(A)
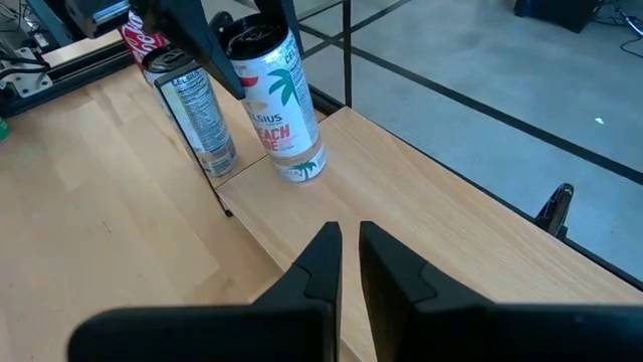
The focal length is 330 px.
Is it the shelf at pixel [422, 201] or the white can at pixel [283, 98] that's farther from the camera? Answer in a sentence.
Looking at the shelf at pixel [422, 201] and the white can at pixel [283, 98], the one further back is the shelf.
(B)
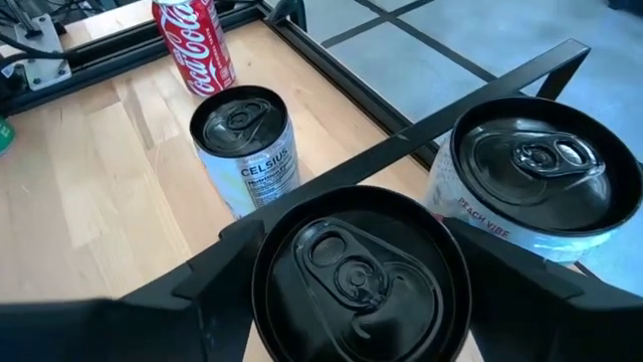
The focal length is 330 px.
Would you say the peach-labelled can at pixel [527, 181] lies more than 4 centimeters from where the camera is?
Yes
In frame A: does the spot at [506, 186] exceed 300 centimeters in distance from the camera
No
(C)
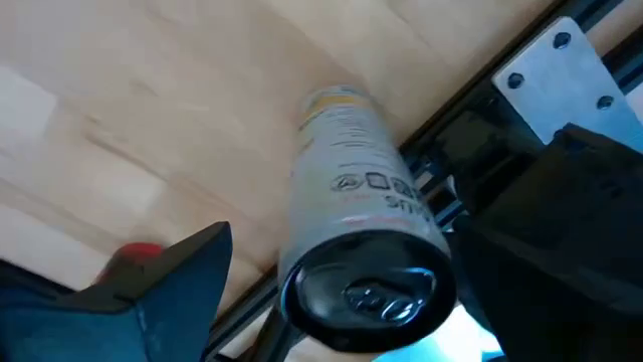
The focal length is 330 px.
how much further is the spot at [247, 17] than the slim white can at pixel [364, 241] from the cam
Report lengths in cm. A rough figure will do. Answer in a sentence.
The spot at [247, 17] is farther from the camera than the slim white can at pixel [364, 241] by 11 centimeters.
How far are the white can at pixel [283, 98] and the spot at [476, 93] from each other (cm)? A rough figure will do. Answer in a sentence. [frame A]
The distance separating the white can at pixel [283, 98] and the spot at [476, 93] is roughly 183 centimeters.
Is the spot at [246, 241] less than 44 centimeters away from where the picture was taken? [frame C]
Yes
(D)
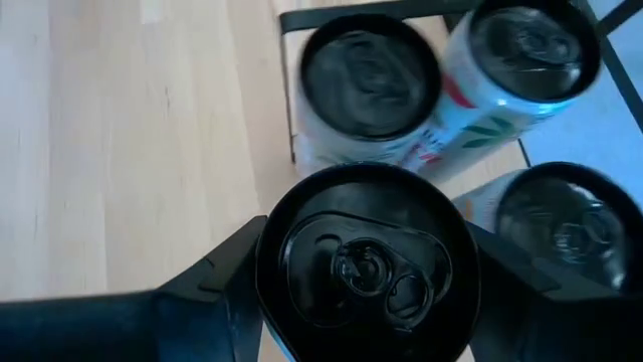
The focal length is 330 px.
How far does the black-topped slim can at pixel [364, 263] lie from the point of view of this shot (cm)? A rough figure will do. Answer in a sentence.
From where the picture was taken, the black-topped slim can at pixel [364, 263] is about 8 centimeters away.
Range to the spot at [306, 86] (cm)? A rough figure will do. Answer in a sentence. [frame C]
The spot at [306, 86] lies at roughly 22 centimeters from the camera.
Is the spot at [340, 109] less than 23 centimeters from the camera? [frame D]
Yes
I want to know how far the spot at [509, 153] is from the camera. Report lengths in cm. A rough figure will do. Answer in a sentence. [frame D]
The photo places the spot at [509, 153] at a depth of 29 centimeters.
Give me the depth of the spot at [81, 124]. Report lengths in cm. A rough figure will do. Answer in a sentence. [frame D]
The estimated depth of the spot at [81, 124] from the camera is 32 centimeters.
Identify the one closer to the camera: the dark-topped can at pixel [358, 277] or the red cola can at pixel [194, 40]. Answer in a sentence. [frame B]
Of the dark-topped can at pixel [358, 277] and the red cola can at pixel [194, 40], nearest the camera position is the dark-topped can.
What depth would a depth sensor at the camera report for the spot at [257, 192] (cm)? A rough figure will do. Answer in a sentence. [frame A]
The distance from the camera to the spot at [257, 192] is 35 centimeters.
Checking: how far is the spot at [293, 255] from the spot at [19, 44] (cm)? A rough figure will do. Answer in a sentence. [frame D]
The spot at [19, 44] lies at a distance from the spot at [293, 255] of about 43 centimeters.
